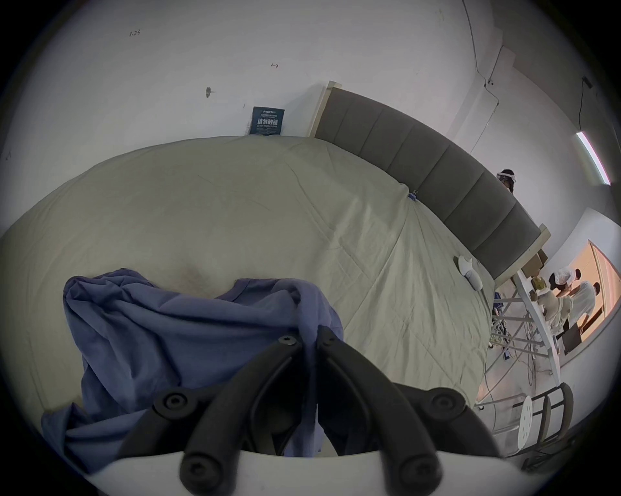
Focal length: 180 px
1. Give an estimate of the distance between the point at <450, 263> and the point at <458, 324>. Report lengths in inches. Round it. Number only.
8
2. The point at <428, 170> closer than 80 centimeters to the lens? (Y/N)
Y
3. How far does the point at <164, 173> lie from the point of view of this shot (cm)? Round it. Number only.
33
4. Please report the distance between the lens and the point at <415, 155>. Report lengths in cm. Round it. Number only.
57
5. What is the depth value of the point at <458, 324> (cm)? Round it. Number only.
31
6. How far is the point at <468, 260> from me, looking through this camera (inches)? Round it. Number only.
17
